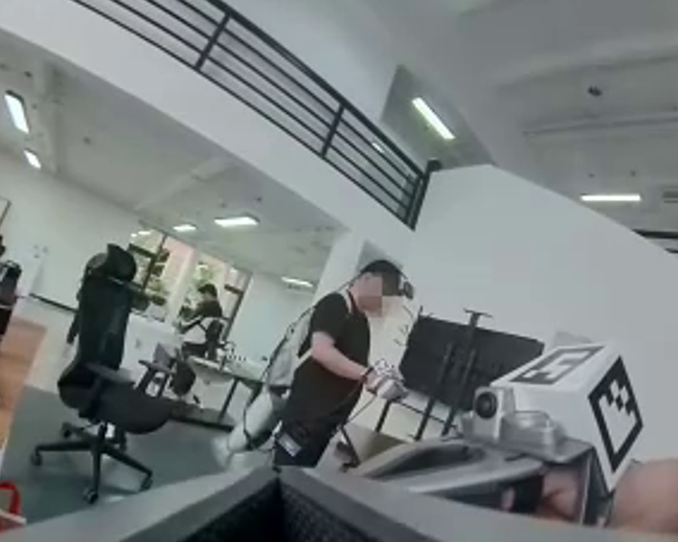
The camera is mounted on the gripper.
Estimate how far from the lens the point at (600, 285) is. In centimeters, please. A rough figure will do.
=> 282 cm
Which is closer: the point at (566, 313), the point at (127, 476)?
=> the point at (127, 476)
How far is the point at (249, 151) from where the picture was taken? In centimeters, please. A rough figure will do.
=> 307 cm
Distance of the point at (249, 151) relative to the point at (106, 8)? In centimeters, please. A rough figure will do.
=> 179 cm
